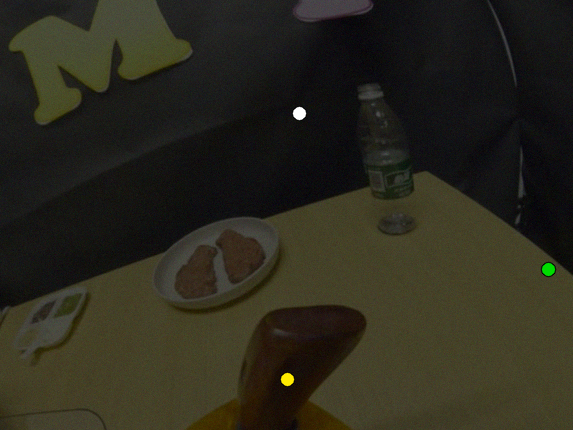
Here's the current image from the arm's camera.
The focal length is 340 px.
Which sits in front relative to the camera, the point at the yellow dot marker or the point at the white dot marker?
point at the yellow dot marker
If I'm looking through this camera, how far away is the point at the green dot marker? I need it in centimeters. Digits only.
30.4
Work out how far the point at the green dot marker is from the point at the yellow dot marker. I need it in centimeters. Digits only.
38.6
